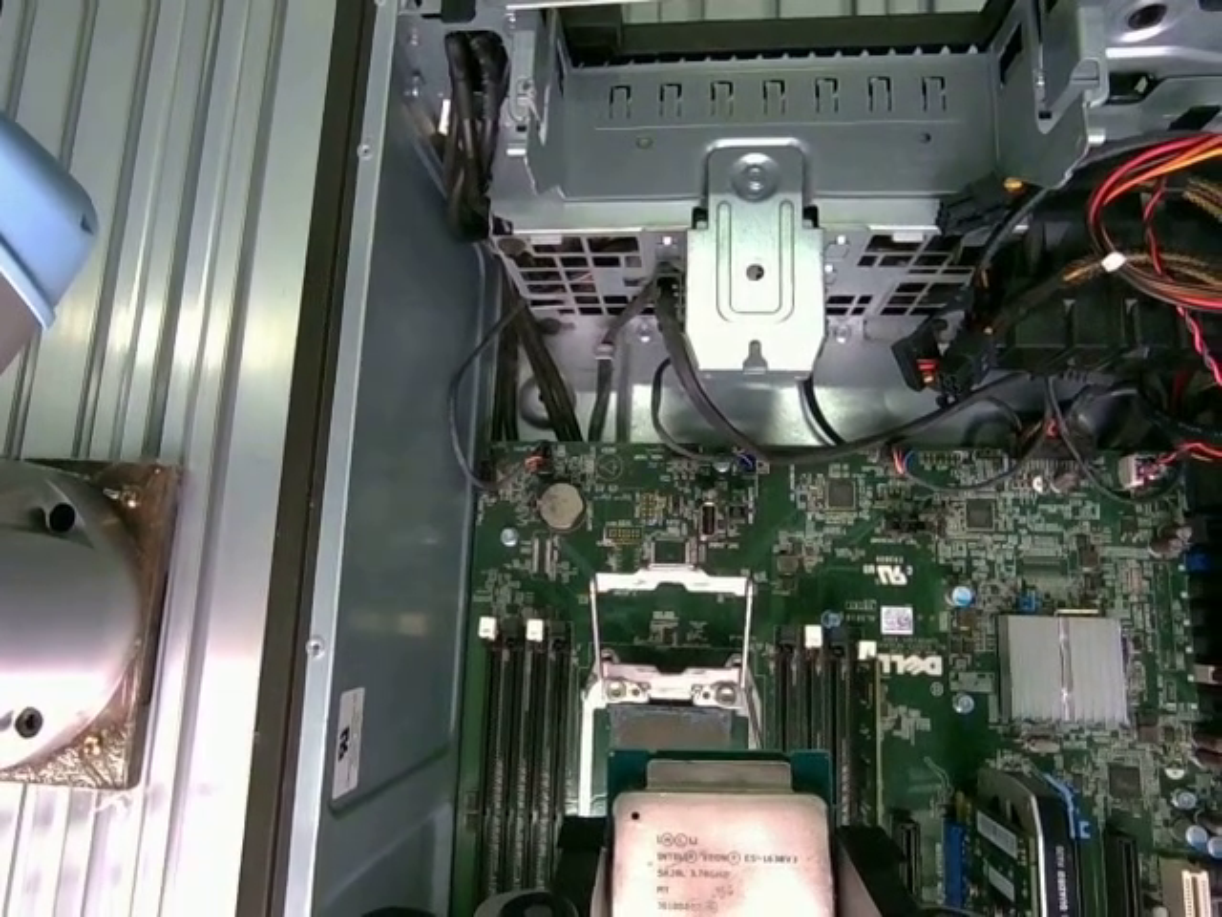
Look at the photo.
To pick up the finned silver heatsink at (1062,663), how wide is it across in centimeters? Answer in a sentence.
A gripper closing on the finned silver heatsink at (1062,663) needs an opening of about 4.5 centimetres.
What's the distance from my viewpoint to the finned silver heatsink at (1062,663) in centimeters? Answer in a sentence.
From where the picture was taken, the finned silver heatsink at (1062,663) is about 29.9 centimetres away.
